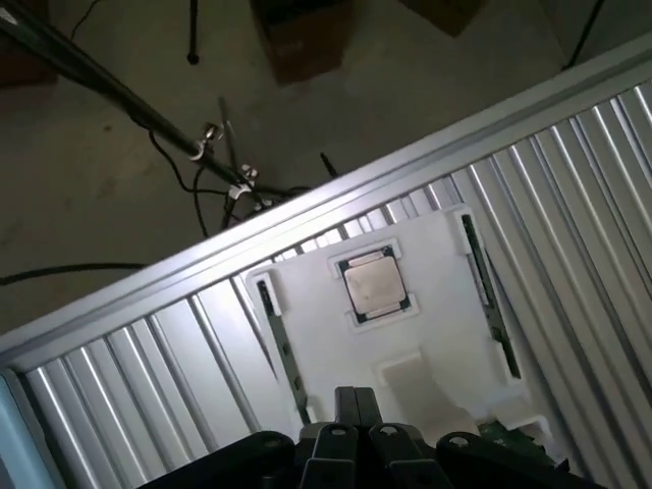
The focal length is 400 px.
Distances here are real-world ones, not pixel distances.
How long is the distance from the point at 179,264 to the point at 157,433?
14.4cm

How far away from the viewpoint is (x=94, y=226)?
119.8 cm

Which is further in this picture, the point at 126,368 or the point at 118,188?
the point at 118,188

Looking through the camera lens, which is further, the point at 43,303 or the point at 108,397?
the point at 43,303

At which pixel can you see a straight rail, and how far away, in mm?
(306, 220), 342 mm

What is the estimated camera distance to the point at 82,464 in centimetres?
33.5

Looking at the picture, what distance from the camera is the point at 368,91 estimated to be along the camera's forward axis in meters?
1.21

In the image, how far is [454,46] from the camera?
1.22 m

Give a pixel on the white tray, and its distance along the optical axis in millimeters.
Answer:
(316, 345), 331 millimeters

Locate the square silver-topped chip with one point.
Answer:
(375, 284)

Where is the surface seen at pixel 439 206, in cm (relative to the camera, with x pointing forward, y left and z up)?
(34.1, -9.7, 3.7)

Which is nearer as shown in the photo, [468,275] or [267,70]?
[468,275]

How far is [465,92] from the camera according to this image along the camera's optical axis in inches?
47.49

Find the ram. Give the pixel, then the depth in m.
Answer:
(490,302), 0.315 m

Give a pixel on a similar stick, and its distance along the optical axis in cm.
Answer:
(276, 341), 30.7 cm

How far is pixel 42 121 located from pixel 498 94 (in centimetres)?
139.8

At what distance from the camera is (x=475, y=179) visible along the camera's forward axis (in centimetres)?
34.3

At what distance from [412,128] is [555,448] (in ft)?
3.45

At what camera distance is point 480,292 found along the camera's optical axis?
330mm

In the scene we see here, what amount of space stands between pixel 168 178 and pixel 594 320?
1.14 meters

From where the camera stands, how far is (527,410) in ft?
1.02

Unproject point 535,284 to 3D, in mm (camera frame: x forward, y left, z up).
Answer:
(342, -180, -31)
